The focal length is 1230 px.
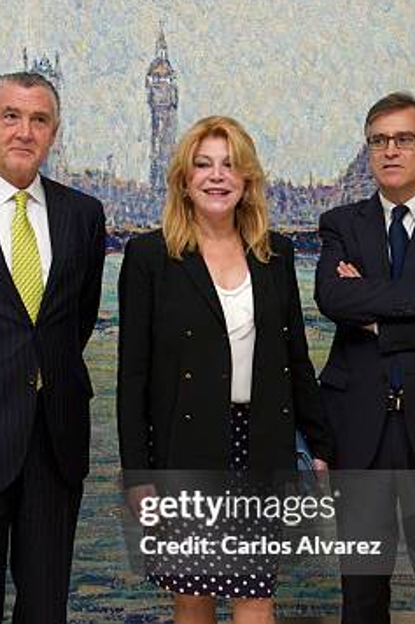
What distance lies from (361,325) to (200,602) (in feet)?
2.70

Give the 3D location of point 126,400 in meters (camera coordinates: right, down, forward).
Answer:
(-0.20, 0.22, 2.99)

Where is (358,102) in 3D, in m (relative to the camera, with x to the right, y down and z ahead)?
(0.48, -0.67, 3.96)

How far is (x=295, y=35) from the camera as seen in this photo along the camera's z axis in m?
3.90

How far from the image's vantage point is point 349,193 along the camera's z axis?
3.97 m

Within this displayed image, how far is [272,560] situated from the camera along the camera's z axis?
305 centimetres

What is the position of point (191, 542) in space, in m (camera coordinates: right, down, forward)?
(-0.04, 0.57, 3.05)

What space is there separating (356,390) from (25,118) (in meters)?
1.10

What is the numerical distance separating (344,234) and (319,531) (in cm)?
81

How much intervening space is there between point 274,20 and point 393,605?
1930 millimetres

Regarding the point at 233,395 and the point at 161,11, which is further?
the point at 161,11

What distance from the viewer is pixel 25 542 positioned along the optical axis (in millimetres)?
3089

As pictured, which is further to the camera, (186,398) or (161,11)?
(161,11)

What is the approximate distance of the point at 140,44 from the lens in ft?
12.5

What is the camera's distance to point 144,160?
3.87 metres

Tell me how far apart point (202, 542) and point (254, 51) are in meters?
1.64

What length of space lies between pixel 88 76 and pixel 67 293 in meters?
1.00

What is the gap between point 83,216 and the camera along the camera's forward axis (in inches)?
124

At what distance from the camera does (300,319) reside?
313 centimetres

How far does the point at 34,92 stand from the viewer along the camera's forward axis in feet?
9.79

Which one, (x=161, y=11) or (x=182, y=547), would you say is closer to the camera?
(x=182, y=547)
